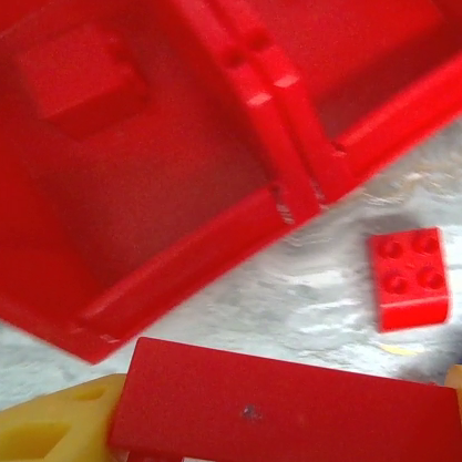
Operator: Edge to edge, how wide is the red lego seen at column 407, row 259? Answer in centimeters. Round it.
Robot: 3 cm
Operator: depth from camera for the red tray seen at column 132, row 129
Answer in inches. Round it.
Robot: 9 in
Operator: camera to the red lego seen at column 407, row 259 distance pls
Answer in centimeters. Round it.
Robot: 20 cm
